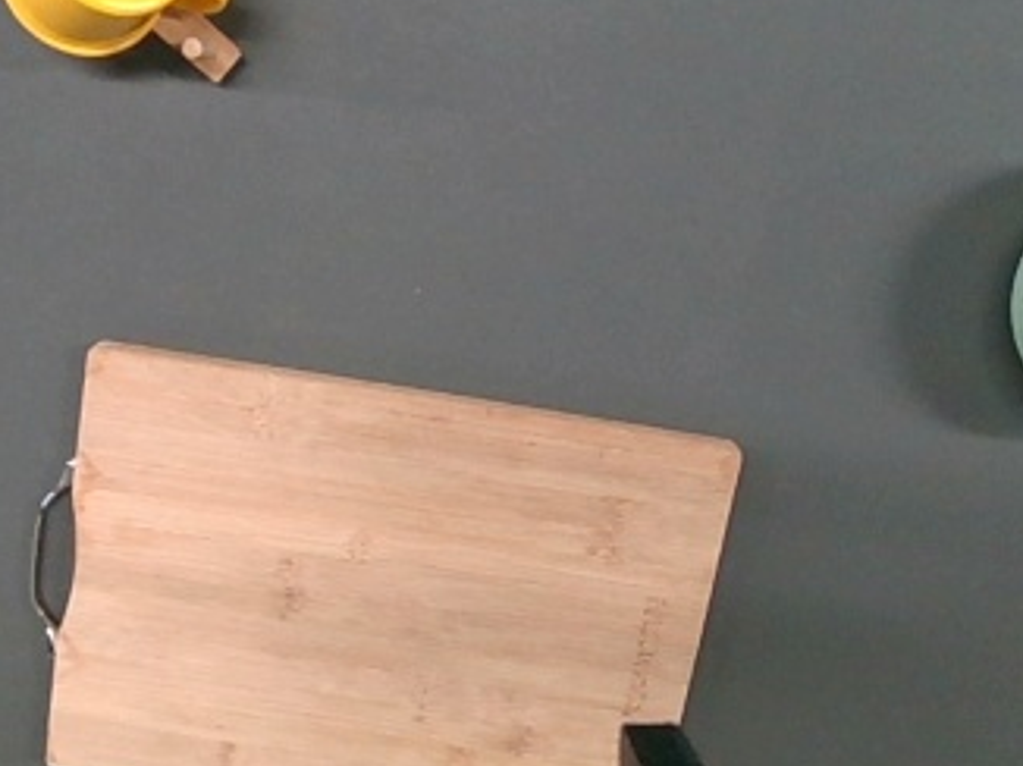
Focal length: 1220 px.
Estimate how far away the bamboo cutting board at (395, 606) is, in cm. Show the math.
True span ≈ 32.5 cm
Endpoints: (76, 557), (693, 653)
Span in the image = √((693 − 76)² + (653 − 557)²) = 624 px
Depth = focal length × true span ÷ span in the image = 1220 × 32.5 ÷ 624 = 63.5 cm
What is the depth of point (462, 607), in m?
0.63
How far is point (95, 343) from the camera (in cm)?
62.3
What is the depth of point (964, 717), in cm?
64.3
